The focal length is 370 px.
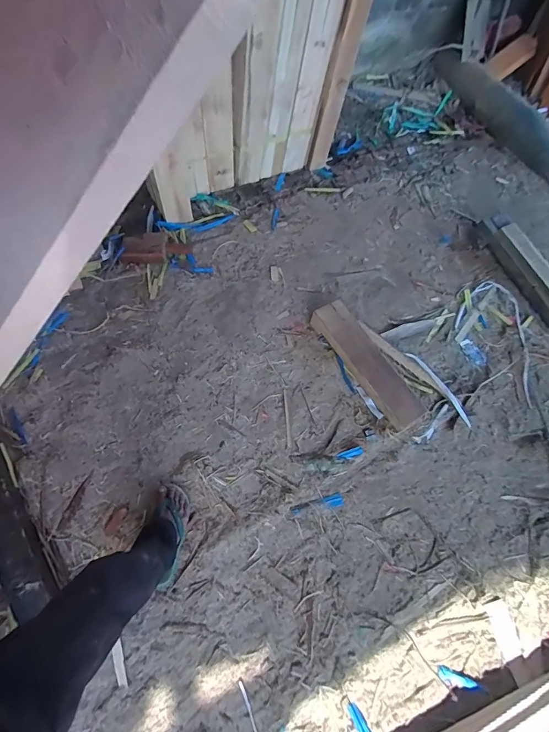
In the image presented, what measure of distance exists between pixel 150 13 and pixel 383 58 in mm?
2640

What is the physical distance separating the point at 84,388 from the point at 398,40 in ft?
8.043

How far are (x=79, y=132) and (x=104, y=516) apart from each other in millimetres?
1206

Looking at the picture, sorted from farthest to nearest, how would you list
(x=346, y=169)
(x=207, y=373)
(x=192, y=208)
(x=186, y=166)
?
(x=346, y=169) → (x=192, y=208) → (x=186, y=166) → (x=207, y=373)

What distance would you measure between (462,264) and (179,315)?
4.231ft

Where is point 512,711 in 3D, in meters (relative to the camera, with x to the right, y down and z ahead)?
(0.635, 0.924, 0.996)

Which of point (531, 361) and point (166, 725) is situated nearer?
point (166, 725)

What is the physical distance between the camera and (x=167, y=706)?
96.9 cm

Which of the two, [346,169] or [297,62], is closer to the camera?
[297,62]

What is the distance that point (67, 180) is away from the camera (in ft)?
0.650

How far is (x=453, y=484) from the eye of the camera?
4.195ft

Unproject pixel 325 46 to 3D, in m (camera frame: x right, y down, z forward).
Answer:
(0.195, -1.220, 1.423)

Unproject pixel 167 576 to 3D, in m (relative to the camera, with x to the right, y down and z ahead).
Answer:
(-0.312, 0.617, 1.091)

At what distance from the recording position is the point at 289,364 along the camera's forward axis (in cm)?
146.6

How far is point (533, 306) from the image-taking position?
1.596m

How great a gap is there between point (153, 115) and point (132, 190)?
0.047 m

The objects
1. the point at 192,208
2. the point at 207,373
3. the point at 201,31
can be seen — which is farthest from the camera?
the point at 192,208

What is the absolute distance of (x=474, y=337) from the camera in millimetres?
1569

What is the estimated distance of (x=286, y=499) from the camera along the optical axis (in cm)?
122.5

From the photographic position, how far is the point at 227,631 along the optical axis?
1.052 meters

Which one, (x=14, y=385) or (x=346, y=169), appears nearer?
(x=14, y=385)

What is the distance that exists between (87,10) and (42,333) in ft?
4.653

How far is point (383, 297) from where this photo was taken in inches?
64.08
